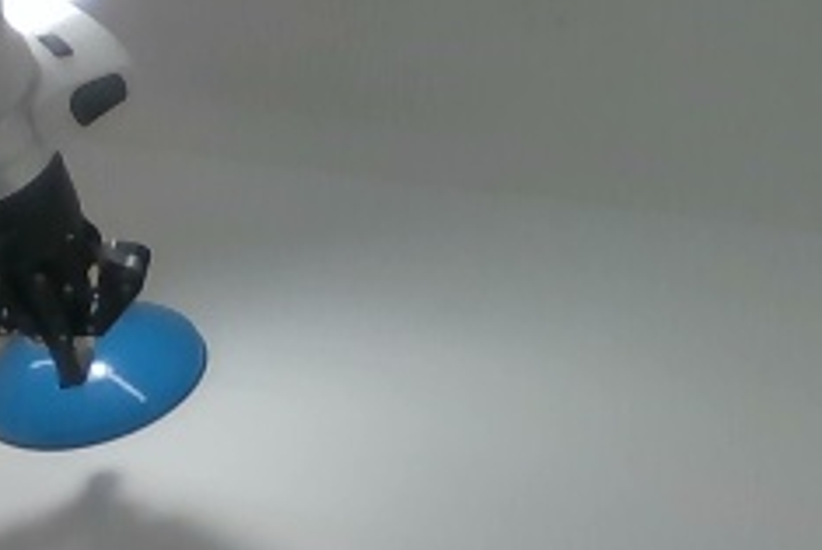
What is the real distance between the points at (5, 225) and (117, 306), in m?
0.10
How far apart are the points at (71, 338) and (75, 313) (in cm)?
1.4
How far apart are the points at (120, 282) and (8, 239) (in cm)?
7.3
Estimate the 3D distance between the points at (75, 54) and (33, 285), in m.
0.14
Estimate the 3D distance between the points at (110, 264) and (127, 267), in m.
0.009
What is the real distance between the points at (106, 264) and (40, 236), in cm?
5.3
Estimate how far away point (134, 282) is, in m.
1.13
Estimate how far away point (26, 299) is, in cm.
115.1
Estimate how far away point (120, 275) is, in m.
1.13
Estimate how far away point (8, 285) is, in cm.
113.0
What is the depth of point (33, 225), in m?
1.08
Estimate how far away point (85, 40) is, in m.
1.07
